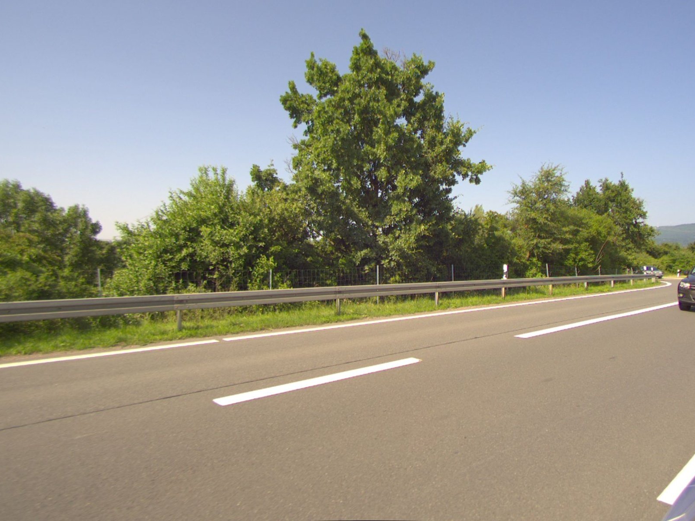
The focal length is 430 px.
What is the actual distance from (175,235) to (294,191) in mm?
3746

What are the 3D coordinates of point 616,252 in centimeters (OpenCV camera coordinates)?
(1965, -55, 3051)

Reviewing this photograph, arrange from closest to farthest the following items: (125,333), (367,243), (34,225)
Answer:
(125,333) → (367,243) → (34,225)

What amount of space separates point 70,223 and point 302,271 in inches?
427

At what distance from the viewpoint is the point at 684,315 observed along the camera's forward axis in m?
11.4

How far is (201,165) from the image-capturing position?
15.0 meters

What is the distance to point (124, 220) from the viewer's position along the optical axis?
13.2 meters

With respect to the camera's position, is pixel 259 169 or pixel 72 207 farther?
pixel 72 207

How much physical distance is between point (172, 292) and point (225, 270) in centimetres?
241

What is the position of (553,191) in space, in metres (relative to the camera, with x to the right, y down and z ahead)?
(11.98, -3.86, 24.45)

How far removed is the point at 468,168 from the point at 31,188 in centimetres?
1833

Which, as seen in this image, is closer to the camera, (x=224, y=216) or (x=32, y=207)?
(x=224, y=216)

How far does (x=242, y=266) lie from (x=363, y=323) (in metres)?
4.57

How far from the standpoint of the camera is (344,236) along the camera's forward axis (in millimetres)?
16360

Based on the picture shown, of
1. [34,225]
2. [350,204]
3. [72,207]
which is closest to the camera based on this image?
[350,204]

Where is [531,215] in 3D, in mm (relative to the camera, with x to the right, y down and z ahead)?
(10078, -2376, 23155)

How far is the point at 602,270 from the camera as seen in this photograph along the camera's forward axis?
2711 cm

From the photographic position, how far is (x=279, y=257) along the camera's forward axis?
13.4 m

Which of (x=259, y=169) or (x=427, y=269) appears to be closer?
(x=259, y=169)

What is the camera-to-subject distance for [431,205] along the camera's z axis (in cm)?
1612

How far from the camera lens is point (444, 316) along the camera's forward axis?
11.5m

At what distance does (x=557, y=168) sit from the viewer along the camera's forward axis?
24269mm

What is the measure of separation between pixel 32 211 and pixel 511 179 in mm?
23081
